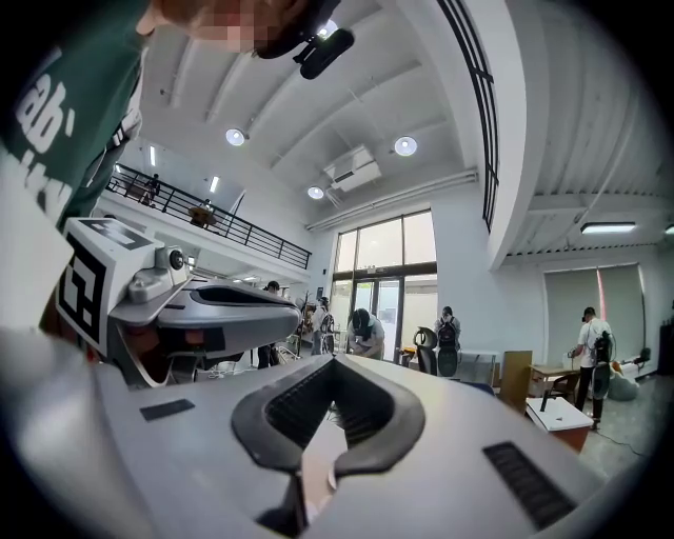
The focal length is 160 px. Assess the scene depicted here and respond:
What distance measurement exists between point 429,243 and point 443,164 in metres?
2.347

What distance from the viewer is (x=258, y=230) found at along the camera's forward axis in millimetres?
4735

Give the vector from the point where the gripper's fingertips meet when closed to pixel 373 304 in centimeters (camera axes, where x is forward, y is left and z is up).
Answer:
(426.4, -103.6, -78.0)

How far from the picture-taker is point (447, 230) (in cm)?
335.0

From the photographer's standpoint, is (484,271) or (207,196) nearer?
(484,271)

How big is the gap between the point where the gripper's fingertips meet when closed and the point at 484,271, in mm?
3919

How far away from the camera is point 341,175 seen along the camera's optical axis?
141.97 inches

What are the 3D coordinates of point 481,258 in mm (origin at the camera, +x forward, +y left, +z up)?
(2658, -3064, 359)

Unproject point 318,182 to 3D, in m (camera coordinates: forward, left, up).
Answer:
(5.332, 0.674, 3.419)

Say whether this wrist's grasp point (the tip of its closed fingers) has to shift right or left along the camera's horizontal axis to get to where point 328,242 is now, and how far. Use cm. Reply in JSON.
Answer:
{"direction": "left", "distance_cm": 32.5}

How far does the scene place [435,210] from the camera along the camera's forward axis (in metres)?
3.664

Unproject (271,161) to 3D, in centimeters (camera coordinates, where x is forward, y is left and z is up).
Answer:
(465.0, 231.2, 401.2)

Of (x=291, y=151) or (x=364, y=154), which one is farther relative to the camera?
(x=291, y=151)

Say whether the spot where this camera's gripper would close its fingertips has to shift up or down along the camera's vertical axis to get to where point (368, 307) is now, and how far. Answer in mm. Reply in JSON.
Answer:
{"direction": "down", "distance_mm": 887}

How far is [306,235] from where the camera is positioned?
248.92 inches

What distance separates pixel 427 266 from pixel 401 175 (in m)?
2.990

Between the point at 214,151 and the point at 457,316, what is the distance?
8.117 metres

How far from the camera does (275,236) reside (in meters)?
5.181

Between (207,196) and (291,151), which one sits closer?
(291,151)

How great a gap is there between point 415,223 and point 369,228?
5.103 ft

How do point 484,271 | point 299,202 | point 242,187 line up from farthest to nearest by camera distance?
point 299,202
point 242,187
point 484,271

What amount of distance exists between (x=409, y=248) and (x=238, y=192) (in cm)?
607.8

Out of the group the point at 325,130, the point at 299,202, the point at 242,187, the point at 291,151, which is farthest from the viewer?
the point at 299,202

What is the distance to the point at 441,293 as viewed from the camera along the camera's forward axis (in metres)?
3.129

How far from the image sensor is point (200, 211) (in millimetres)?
3335

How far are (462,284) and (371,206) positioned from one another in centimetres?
334.1

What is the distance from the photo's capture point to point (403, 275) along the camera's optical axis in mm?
4023
